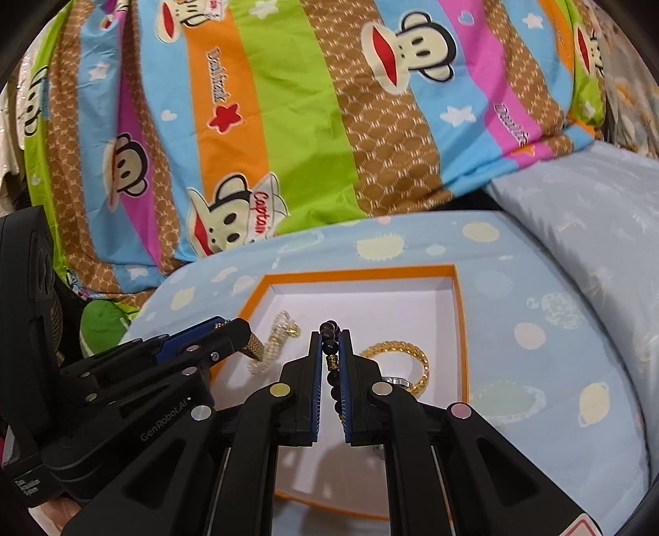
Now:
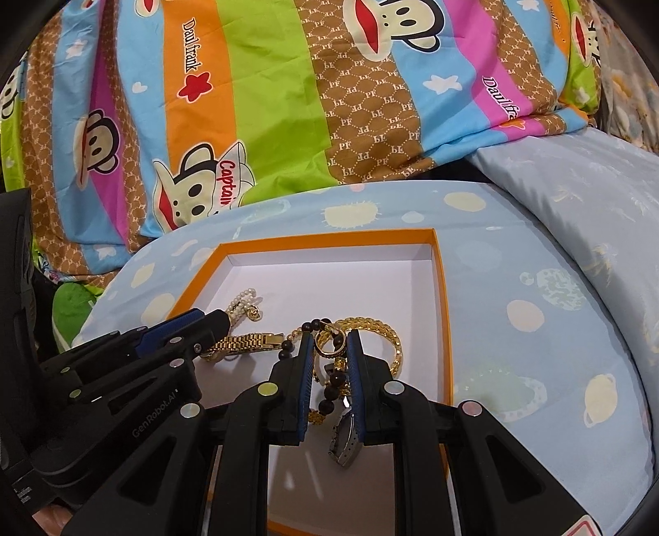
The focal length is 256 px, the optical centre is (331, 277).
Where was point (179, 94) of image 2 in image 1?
[210, 124]
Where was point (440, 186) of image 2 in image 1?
[459, 217]
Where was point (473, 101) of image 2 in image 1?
[486, 129]
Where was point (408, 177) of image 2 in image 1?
[429, 209]
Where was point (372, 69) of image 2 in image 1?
[393, 102]
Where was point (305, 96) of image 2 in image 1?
[332, 131]
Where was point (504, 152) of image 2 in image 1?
[515, 181]
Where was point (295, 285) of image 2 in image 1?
[336, 313]
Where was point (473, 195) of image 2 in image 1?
[488, 225]
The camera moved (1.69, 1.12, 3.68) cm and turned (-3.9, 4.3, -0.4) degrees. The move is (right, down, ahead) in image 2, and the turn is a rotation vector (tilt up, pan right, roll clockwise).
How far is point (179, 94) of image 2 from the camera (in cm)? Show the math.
Same point in image 1: (210, 124)
Lens distortion: too large to triangulate
Estimated depth ≈ 31.6 cm
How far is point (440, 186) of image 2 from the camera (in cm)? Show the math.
Same point in image 1: (459, 217)
Lens distortion: too large to triangulate
Estimated depth ≈ 29.7 cm
